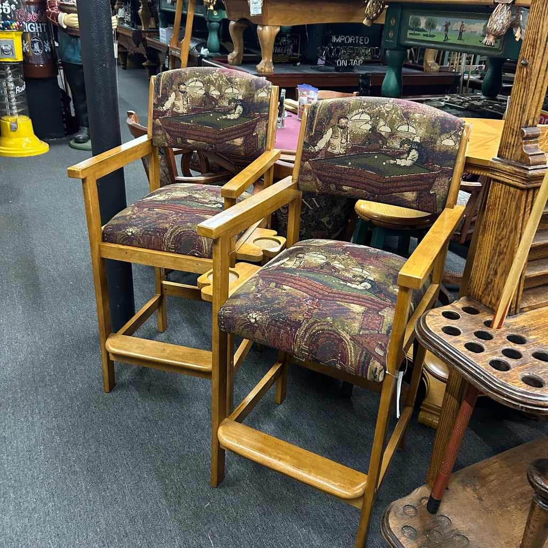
the oak chair leg at x=220, y=405 physical width:
4 cm
farther from viewpoint the oak chair leg at x=220, y=405 vs the wooden chair at x=178, y=203:
the wooden chair
the wooden chair at x=178, y=203 actual length:
124 cm
the tapestry upholstered chair back at x=381, y=151 major axis length:
49 cm
